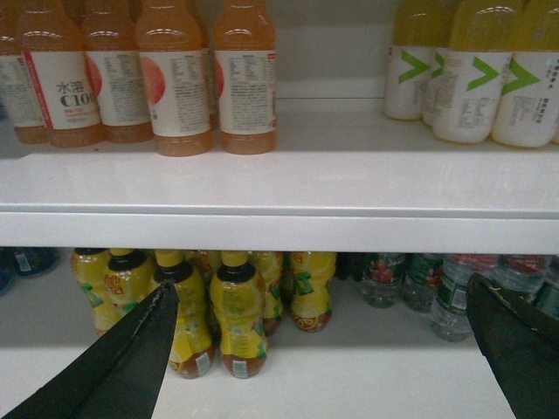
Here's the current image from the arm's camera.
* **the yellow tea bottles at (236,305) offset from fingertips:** 3 in left, then 9 in down, then 9 in forward
